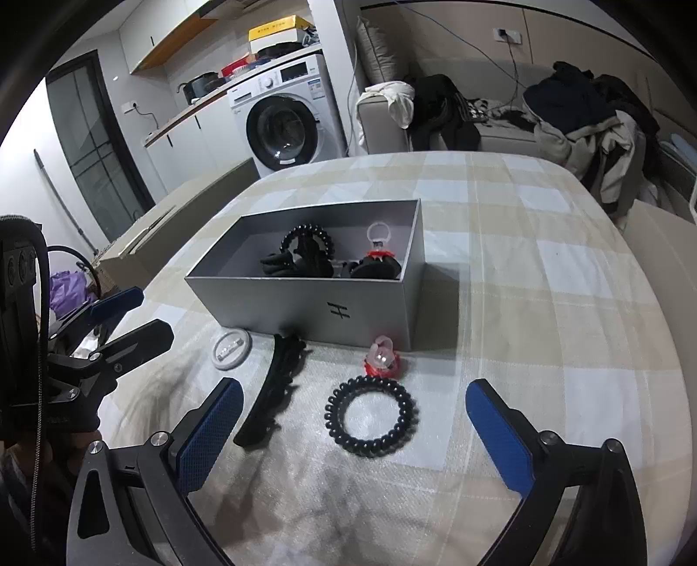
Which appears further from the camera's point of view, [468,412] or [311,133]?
[311,133]

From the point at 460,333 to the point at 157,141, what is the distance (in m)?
2.520

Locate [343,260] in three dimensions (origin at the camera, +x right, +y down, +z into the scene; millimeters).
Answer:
(-12, -40, 254)

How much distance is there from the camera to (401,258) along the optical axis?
0.221 metres

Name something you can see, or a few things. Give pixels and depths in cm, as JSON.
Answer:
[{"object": "box", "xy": [305, 301], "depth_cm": 16.6}]

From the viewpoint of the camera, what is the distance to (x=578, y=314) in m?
0.159

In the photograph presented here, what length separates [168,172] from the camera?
1.678 metres

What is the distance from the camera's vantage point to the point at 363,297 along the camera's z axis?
0.488 ft

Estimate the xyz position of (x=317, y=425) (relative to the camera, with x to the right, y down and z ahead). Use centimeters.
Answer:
(-2.5, 7.7, 15.5)

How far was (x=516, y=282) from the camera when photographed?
19.6 centimetres

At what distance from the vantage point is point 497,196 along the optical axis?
298mm

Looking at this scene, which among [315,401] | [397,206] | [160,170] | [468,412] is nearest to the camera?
[468,412]

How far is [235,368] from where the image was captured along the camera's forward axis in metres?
0.200

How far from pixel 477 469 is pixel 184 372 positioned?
0.245m

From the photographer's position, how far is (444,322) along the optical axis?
0.188 metres

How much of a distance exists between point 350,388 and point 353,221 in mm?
138

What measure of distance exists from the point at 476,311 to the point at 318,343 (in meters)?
0.122

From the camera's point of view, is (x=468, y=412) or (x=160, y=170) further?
(x=160, y=170)
